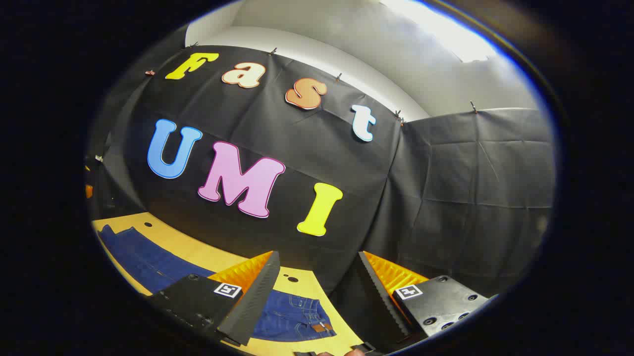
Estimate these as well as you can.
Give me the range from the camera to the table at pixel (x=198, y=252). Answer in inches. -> Roughly 21 in.
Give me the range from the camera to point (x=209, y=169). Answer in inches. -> Roughly 24 in.
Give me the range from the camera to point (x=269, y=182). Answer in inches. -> Roughly 28 in.
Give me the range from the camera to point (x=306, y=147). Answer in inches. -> Roughly 31 in.
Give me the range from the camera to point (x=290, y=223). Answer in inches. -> Roughly 30 in.
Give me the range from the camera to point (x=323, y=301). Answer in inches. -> Roughly 19 in.
